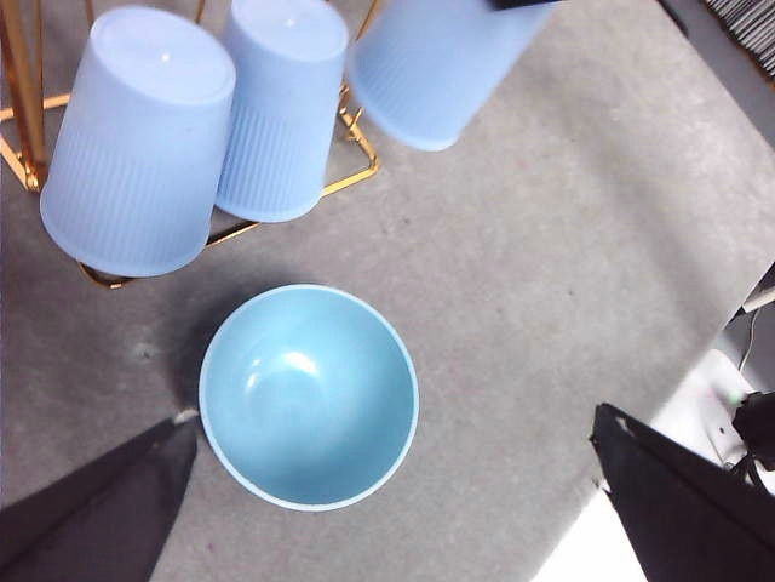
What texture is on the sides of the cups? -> The lower parts of their sides have fine vertical ridges.
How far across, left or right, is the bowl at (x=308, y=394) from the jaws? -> Left: 6 cm.
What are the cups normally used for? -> They are normally used for drinking.
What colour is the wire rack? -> Gold
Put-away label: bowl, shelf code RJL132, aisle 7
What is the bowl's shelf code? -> Shelf code RJL132
